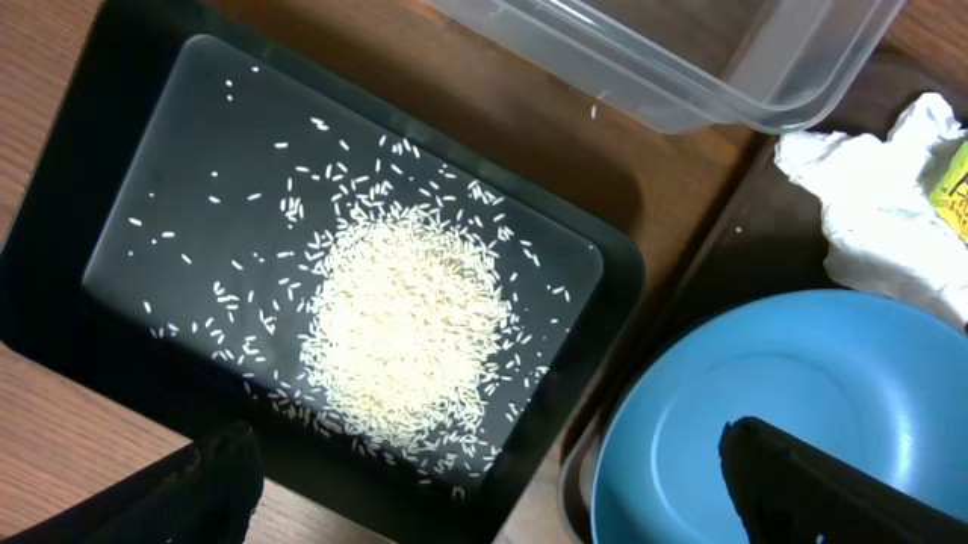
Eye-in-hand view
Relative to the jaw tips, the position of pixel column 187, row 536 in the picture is lower.
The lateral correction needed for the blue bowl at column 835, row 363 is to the right.
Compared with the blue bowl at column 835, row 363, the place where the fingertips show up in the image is lower.
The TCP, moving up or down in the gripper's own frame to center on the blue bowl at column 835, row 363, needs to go 0.084 metres down.
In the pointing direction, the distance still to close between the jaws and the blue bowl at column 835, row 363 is 0.140 metres.
